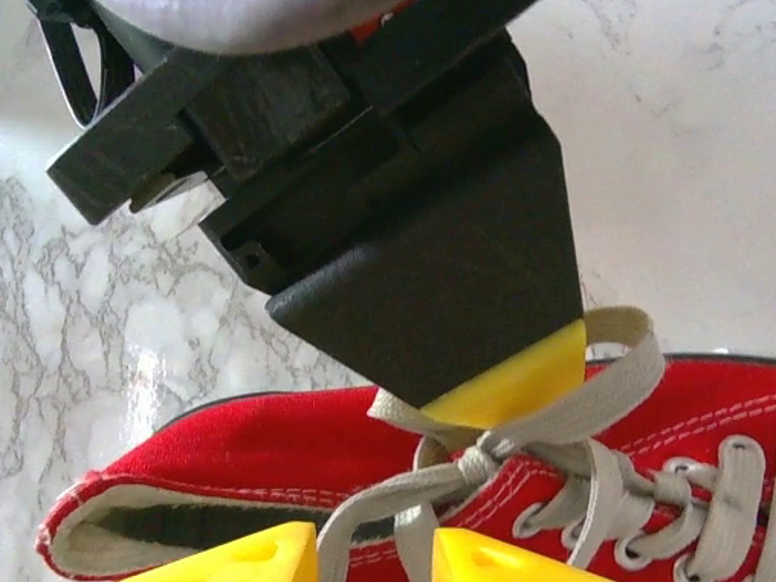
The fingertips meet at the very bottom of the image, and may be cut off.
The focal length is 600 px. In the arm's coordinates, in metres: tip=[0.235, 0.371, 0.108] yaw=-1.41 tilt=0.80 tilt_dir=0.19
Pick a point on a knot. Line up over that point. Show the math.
Knot: at (475, 465)
Going straight down, the gripper lands at: (383, 556)
Gap right in the image: about 0.020 m
Gap up in the image: about 0.018 m
Image right, in the arm's axes = (cos(yaw), sin(yaw)) = (cos(-1.41), sin(-1.41)) = (0.160, -0.987)
Image up, in the arm's axes = (-sin(yaw), cos(yaw)) = (0.987, 0.160)
Move = gap right * image right + gap up * image up = 0.020 * (0.160, -0.987) + 0.018 * (0.987, 0.160) = (0.021, -0.017) m
Goal = tip + move = (0.235, 0.371) + (0.021, -0.017) = (0.256, 0.354) m
Distance to move = sqrt(0.021^2 + (-0.017)^2) = 0.027 m
Already lined up (within 0.02 m)? 0.027 >= 0.02, so no
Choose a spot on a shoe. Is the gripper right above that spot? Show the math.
Shoe: at (700, 483)
Going straight down, the gripper lands at: (383, 556)
Gap right in the image: about 0.077 m
Gap up in the image: about 0.016 m
Image right, in the arm's axes = (cos(yaw), sin(yaw)) = (cos(-1.41), sin(-1.41)) = (0.160, -0.987)
Image up, in the arm's axes = (-sin(yaw), cos(yaw)) = (0.987, 0.160)
Move = gap right * image right + gap up * image up = 0.077 * (0.160, -0.987) + 0.016 * (0.987, 0.160) = (0.028, -0.073) m
Goal = tip + move = (0.235, 0.371) + (0.028, -0.073) = (0.263, 0.298) m
Distance to move = sqrt(0.028^2 + (-0.073)^2) = 0.078 m
Lined up (within 0.02 m)? 0.078 >= 0.02, so no
